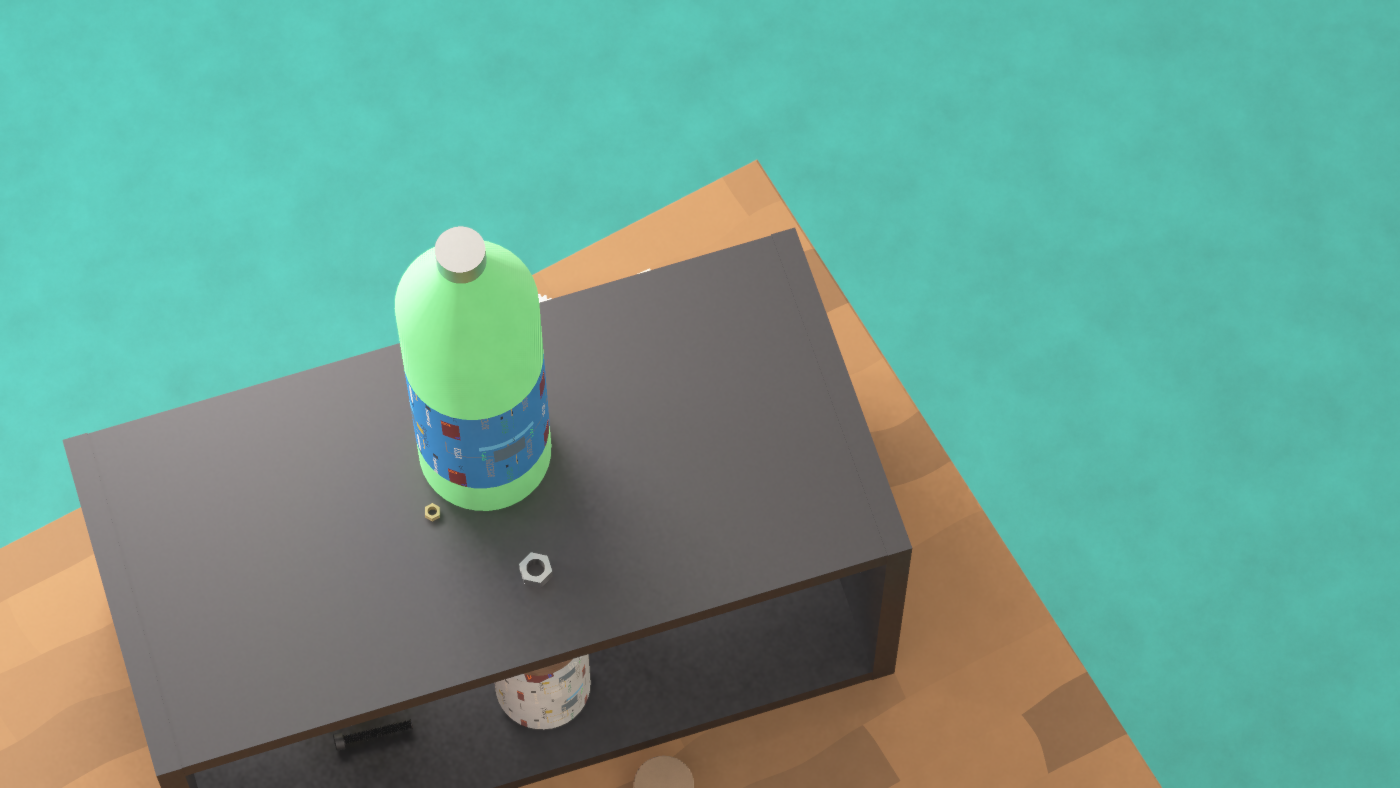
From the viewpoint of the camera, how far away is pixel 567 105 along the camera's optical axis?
3.805 m

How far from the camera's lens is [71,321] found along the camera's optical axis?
146.28 inches

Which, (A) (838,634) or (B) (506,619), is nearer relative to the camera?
(B) (506,619)

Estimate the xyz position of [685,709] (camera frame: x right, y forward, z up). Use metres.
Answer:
(-0.010, 2.820, -0.223)

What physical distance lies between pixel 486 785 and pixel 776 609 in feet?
0.797

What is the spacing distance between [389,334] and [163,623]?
3.721 ft

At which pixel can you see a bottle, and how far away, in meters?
(475,371), 2.417 meters

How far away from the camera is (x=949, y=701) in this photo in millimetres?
2841

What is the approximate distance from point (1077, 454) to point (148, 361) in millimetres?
863

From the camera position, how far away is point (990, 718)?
9.304 ft

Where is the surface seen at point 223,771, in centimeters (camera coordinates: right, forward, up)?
(-33.4, 280.1, -26.5)

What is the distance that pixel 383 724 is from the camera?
2.815 meters

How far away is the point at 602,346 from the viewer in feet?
8.777

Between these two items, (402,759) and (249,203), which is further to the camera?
(249,203)

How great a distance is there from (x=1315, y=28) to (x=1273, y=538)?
53.0 centimetres

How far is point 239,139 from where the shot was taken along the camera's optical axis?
3.790m

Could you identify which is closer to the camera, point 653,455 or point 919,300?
point 653,455

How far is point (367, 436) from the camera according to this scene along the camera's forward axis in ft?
8.692
